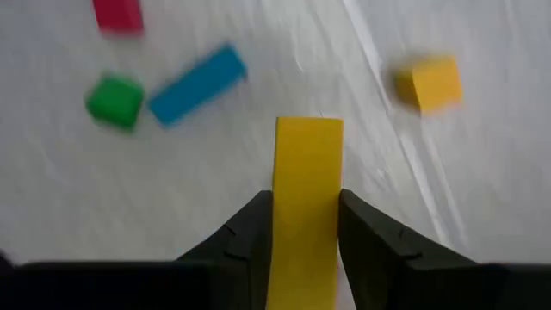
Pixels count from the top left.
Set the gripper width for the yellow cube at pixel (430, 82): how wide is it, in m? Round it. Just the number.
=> 0.04
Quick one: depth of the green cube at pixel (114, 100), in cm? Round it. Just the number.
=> 20
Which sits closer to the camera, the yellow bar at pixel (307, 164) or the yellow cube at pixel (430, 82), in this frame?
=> yellow bar
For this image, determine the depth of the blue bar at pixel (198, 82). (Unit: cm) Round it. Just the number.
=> 19
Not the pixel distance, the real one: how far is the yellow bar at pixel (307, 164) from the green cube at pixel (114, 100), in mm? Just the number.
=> 166
